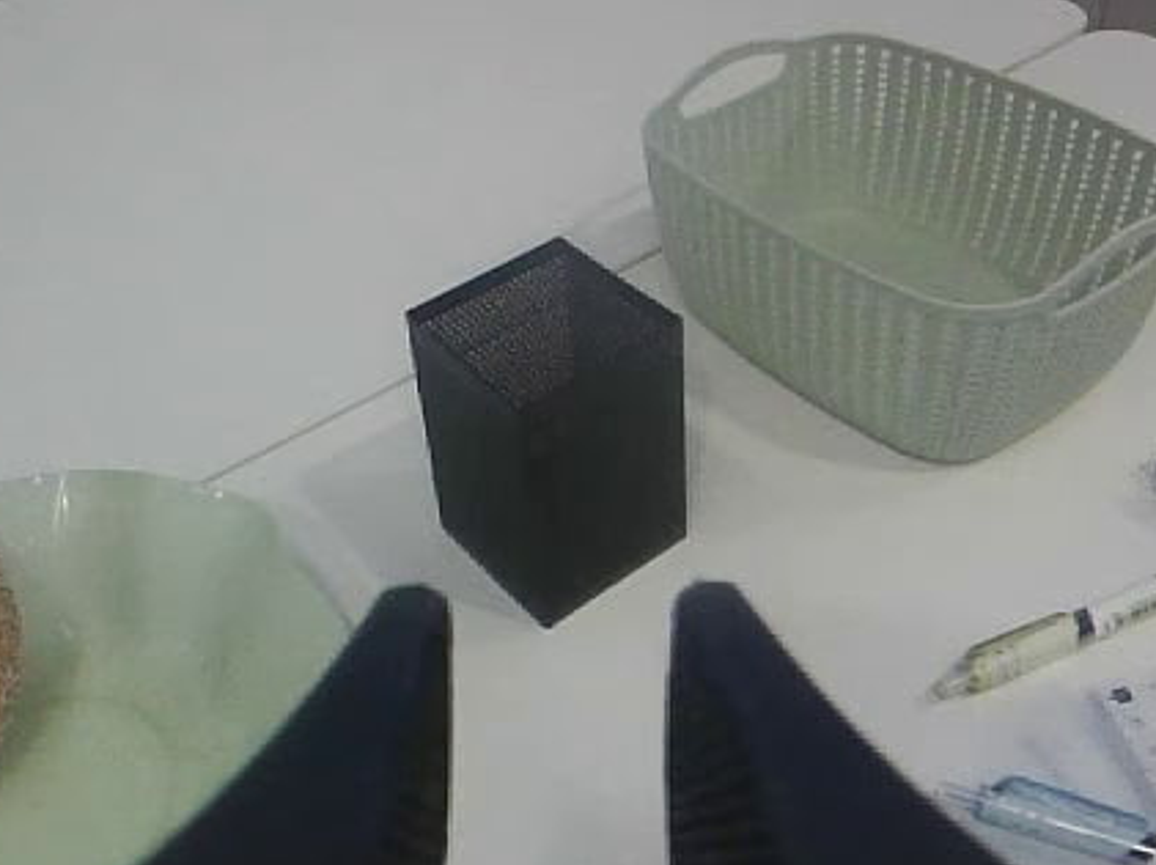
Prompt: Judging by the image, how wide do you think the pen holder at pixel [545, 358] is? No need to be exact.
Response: 95 millimetres

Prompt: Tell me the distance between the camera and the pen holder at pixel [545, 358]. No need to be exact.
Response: 527 millimetres

